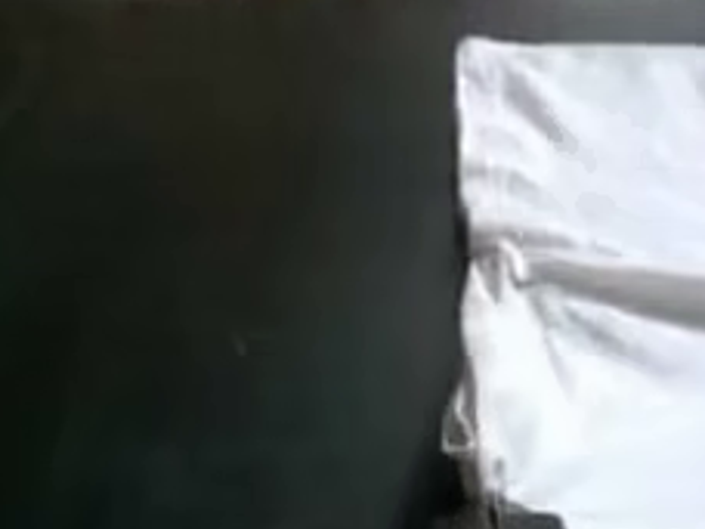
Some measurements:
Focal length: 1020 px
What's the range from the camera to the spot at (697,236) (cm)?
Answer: That's 33.8 cm.
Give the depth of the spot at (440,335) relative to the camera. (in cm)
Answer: Looks like 30.9 cm.
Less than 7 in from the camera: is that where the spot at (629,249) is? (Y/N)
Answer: N.
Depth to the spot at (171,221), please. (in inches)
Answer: Close to 14.9 in.
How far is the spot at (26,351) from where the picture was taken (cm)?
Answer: Maybe 31.3 cm.
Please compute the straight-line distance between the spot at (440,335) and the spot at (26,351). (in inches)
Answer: Just about 4.9 in.
